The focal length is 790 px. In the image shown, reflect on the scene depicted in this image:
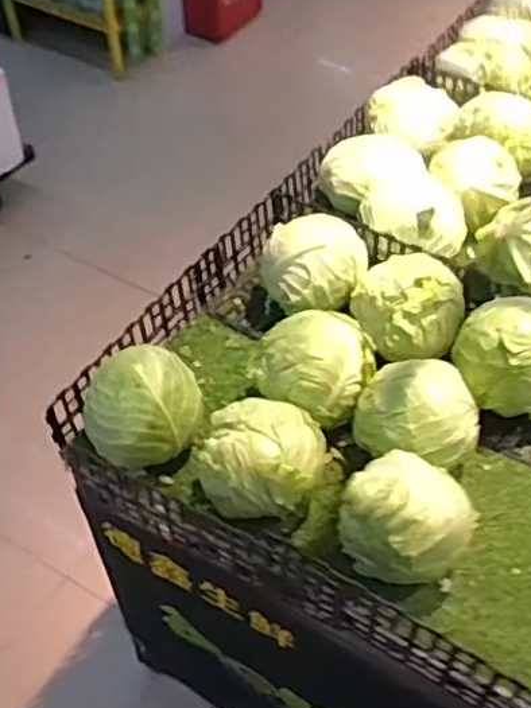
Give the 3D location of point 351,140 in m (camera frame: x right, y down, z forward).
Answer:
(0.131, -0.325, 1.202)

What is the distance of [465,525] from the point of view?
0.774 meters

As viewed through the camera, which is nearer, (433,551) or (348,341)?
(433,551)

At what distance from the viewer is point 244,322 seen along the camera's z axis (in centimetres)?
112.4

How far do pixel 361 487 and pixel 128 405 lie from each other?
28.3 centimetres

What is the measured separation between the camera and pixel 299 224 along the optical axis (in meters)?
1.081

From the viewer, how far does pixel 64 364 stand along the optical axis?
77.25 inches

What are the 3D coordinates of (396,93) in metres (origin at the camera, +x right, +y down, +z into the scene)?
(0.215, -0.425, 1.284)

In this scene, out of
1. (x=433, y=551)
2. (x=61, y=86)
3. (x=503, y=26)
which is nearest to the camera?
(x=433, y=551)

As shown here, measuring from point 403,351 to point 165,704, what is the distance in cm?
93.7

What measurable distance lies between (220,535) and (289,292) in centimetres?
36.2

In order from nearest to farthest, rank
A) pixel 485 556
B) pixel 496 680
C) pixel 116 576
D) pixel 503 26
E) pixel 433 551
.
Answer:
pixel 496 680
pixel 433 551
pixel 485 556
pixel 116 576
pixel 503 26

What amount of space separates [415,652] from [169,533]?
1.014ft

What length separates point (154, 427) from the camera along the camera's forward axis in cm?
89.7

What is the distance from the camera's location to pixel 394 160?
1172 millimetres

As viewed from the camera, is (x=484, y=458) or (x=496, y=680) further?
(x=484, y=458)

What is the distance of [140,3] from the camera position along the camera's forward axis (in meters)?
2.547

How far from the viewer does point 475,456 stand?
37.63 inches

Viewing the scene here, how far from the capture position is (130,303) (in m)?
2.032

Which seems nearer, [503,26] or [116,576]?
[116,576]

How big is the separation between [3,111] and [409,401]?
162.5 centimetres

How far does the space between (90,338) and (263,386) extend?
43.88 inches

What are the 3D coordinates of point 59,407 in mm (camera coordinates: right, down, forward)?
(-251, 65, 976)
